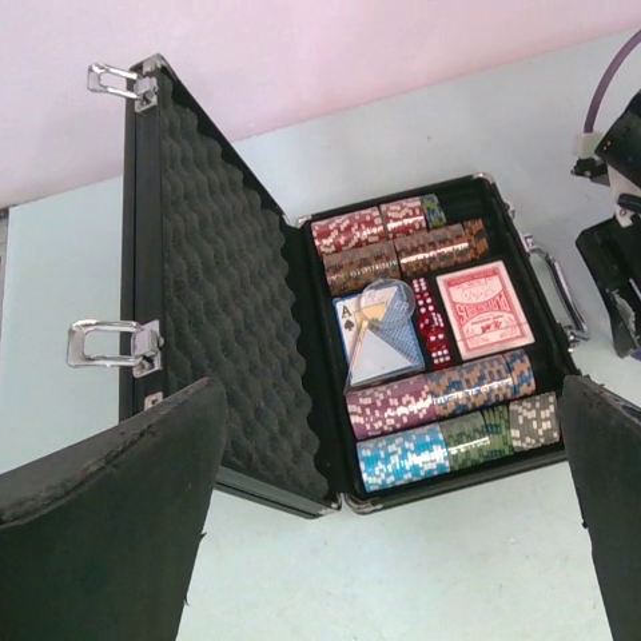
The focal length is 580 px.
(1) gripper has to go right for the case at <227, 319>?
Solution: no
(2) In the left-right direction, how far is the silver handle at <573, 327> from the fingers?
Solution: right: 16.4 cm
(3) Determine if the end effector, advanced 7 cm along its pointing direction, would still be short of the case at <227, 319>.
Solution: yes
(4) After going 10 cm forward, am I still short of the silver handle at <573, 327>?
Solution: yes
